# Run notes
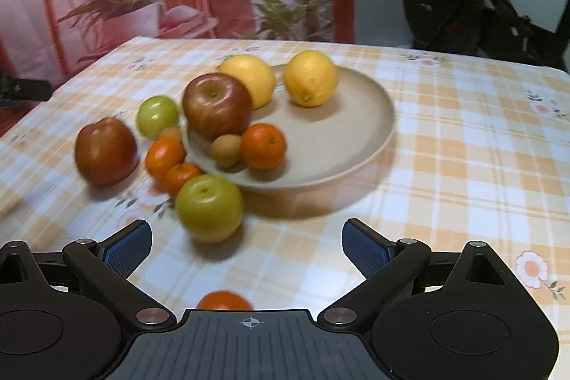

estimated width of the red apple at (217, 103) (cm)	6.0
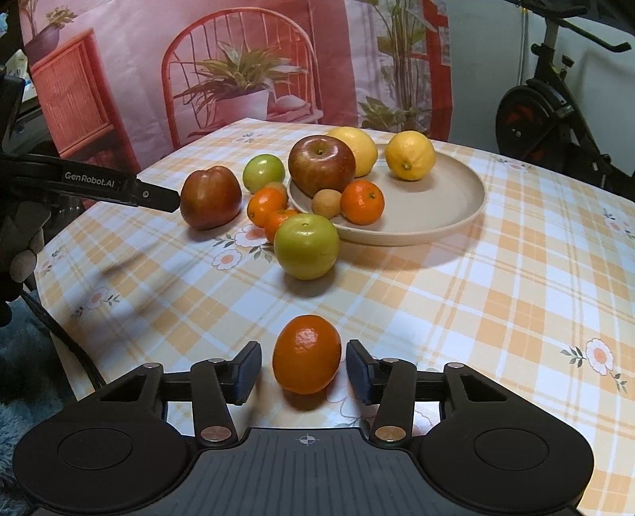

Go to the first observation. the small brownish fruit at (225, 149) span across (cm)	2.6
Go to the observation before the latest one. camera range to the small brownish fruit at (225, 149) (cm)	26.2
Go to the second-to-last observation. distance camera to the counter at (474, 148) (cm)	23.5
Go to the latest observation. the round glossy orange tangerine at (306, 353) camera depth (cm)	12.7
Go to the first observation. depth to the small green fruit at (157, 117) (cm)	31.1
